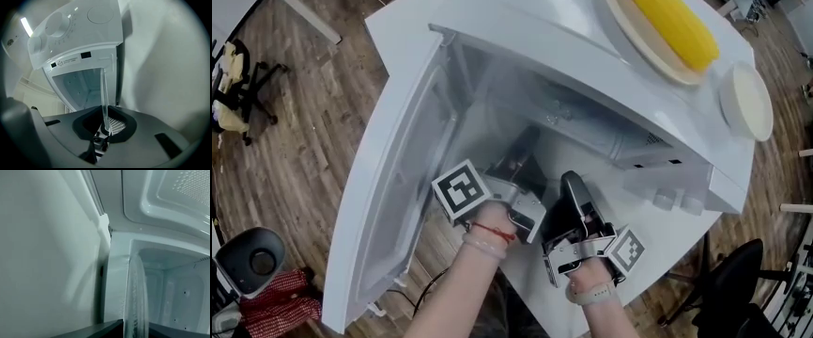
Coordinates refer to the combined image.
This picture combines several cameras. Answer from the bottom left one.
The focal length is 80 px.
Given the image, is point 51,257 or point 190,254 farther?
point 190,254

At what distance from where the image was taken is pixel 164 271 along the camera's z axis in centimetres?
30.6

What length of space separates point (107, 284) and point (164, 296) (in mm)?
326

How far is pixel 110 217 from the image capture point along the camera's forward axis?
97 millimetres

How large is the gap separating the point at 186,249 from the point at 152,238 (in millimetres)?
62

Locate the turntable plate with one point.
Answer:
[135, 324]

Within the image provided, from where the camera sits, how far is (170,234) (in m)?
0.095

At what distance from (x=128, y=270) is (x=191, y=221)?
98 millimetres

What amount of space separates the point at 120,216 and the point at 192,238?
0.103 m

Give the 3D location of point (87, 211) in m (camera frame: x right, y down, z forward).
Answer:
(-0.019, -0.045, 0.091)

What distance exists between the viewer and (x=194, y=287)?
0.414 ft

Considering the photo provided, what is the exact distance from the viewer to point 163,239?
0.108 m

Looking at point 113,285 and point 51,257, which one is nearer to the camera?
point 51,257

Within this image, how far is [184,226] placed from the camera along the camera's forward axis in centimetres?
7.0

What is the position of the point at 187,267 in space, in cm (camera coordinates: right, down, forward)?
(23.1, 2.3, 16.6)

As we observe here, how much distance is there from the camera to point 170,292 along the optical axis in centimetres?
24.9

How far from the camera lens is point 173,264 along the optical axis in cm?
22.0

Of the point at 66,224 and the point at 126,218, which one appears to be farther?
the point at 126,218
